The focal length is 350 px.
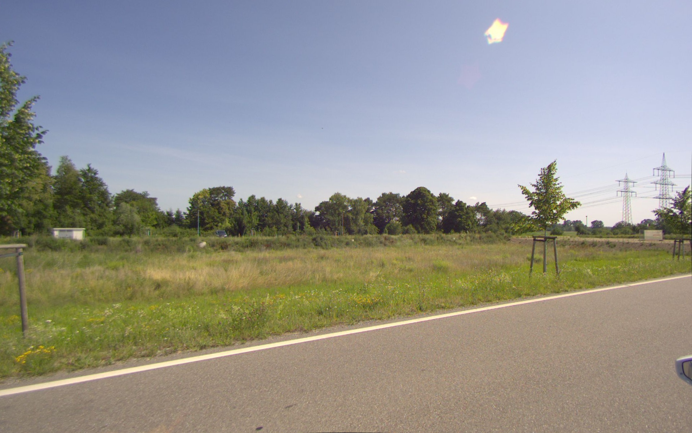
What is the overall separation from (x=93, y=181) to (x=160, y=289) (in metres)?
60.9

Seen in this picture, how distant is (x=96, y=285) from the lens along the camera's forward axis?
1787cm

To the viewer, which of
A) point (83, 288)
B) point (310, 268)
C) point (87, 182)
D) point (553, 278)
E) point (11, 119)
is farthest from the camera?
point (87, 182)

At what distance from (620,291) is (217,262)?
27595 millimetres

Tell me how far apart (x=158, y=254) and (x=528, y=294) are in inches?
1482

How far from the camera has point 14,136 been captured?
531cm

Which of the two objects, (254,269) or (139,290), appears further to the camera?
(254,269)

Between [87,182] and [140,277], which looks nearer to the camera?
[140,277]

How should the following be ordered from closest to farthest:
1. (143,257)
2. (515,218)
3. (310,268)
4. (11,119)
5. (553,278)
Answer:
(11,119) < (553,278) < (515,218) < (310,268) < (143,257)

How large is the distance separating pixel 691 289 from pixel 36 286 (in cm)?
2485

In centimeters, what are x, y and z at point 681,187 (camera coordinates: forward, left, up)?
(1876, -1761, 158)

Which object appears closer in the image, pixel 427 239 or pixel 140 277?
pixel 140 277

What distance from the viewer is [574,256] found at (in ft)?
132

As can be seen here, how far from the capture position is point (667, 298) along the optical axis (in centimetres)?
693

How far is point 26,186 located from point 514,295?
872 cm

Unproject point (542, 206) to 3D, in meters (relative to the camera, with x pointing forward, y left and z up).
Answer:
(11.89, -6.48, 0.39)

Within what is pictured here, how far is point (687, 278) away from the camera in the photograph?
31.5ft

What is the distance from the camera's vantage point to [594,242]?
57.9 meters

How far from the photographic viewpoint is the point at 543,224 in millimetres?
12525

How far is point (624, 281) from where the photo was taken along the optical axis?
29.5 ft

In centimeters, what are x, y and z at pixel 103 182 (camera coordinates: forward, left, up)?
(6965, 4802, 688)

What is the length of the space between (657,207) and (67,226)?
64111 millimetres

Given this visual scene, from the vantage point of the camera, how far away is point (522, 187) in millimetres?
12815
